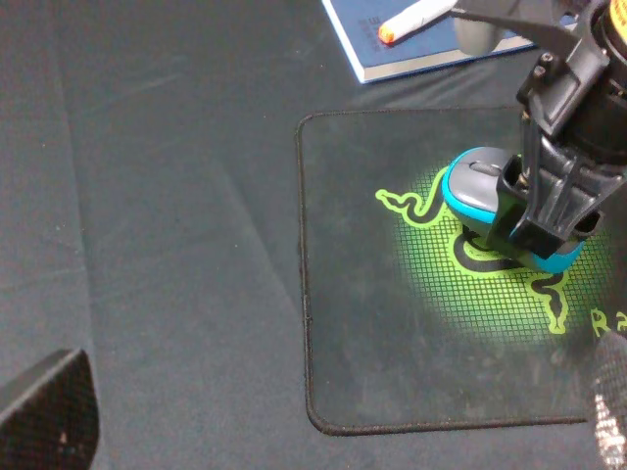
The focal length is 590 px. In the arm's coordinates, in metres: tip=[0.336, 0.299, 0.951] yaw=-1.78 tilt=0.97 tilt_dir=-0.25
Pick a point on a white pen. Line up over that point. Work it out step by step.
White pen: pixel (416, 18)
Going straight down, the gripper lands: below the picture
Error right in the picture ≈ 0.090 m
Error up in the picture ≈ 0.371 m
Picture right, in the arm's axes = (cos(yaw), sin(yaw)) = (cos(-1.78), sin(-1.78)) = (-0.208, -0.978)
Picture up, in the arm's axes = (-sin(yaw), cos(yaw)) = (0.978, -0.208)
Move = error right × picture right + error up × picture up = 0.090 × (-0.208, -0.978) + 0.371 × (0.978, -0.208) = (0.344, -0.165) m
Target = tip + move = (0.336, 0.299) + (0.344, -0.165) = (0.680, 0.134) m
Distance to move = √(0.344² + (-0.165)²) = 0.382 m
Lined up to begin with (within 0.02 m)? 0.382 ≥ 0.02, so no
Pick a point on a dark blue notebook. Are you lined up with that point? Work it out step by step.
Dark blue notebook: pixel (392, 54)
Going straight down, the gripper lands: below the picture
Error right in the picture ≈ 0.070 m
Error up in the picture ≈ 0.340 m
Picture right, in the arm's axes = (cos(yaw), sin(yaw)) = (cos(-1.78), sin(-1.78)) = (-0.208, -0.978)
Picture up, in the arm's axes = (-sin(yaw), cos(yaw)) = (0.978, -0.208)
Move = error right × picture right + error up × picture up = 0.070 × (-0.208, -0.978) + 0.340 × (0.978, -0.208) = (0.318, -0.139) m
Target = tip + move = (0.336, 0.299) + (0.318, -0.139) = (0.654, 0.160) m
Distance to move = √(0.318² + (-0.139)²) = 0.347 m
Lined up (within 0.02 m)? 0.347 ≥ 0.02, so no
